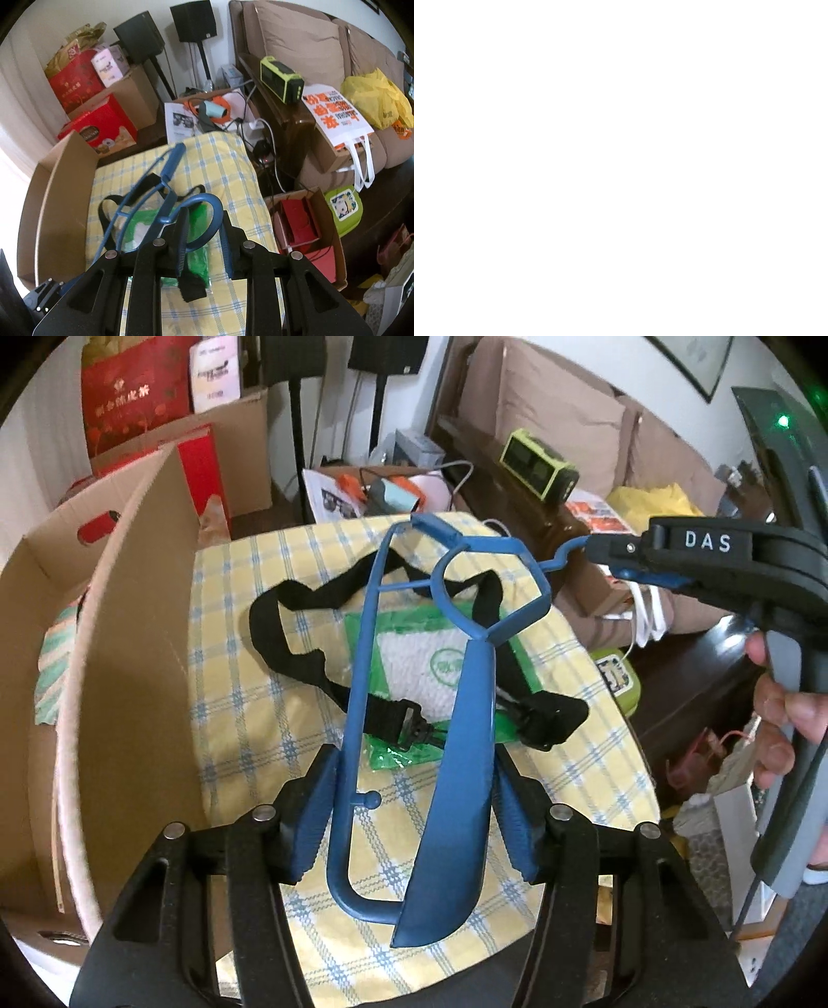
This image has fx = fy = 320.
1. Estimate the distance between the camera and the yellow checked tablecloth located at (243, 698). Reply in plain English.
19.9 cm or so.
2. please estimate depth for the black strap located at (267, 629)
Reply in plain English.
20.6 cm.
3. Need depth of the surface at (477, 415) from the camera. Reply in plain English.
It's 69.1 cm away.
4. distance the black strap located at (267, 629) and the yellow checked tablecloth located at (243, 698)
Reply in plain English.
Somewhere around 5.1 cm.
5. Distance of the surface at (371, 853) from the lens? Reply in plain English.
Approximately 16.3 cm.
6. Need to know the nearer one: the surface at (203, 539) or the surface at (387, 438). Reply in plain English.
I'd say the surface at (203, 539).
